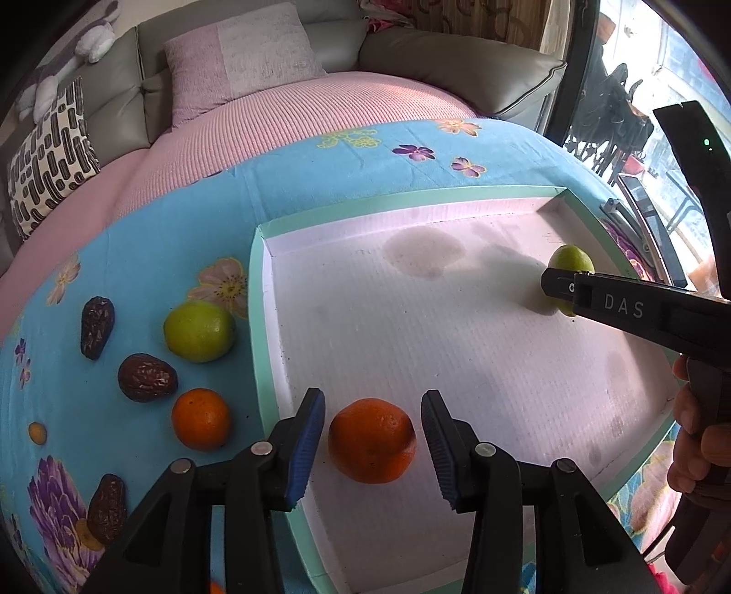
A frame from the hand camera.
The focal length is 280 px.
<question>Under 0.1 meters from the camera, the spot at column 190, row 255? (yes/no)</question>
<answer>no</answer>
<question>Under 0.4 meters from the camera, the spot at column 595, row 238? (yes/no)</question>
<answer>yes</answer>
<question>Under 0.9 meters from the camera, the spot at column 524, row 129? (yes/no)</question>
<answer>yes</answer>
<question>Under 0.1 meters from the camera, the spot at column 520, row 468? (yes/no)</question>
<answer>yes</answer>
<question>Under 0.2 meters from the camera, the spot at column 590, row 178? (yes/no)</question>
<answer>no</answer>
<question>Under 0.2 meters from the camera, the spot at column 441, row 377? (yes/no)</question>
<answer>yes</answer>
